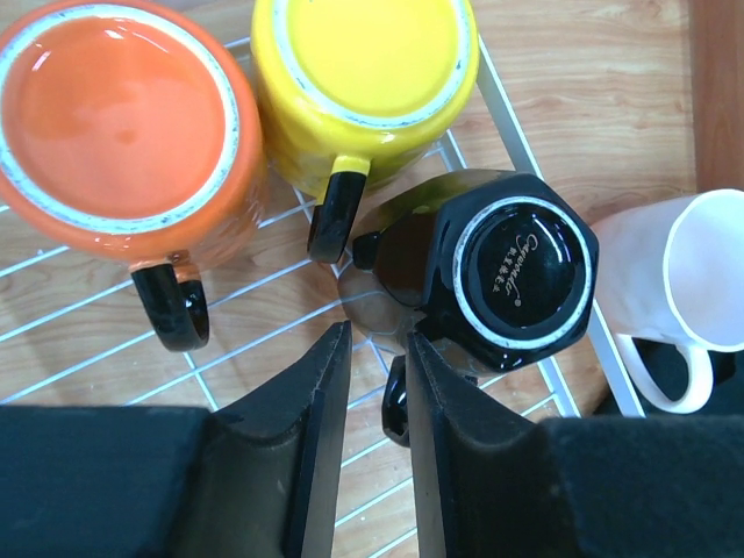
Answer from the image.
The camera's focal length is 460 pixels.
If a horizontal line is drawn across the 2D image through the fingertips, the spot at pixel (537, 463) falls below it.
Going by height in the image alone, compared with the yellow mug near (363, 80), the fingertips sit lower.
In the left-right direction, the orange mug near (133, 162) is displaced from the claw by 3 in left.
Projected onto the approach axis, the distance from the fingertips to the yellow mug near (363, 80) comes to 3 in.
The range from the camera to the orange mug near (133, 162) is 5 in.
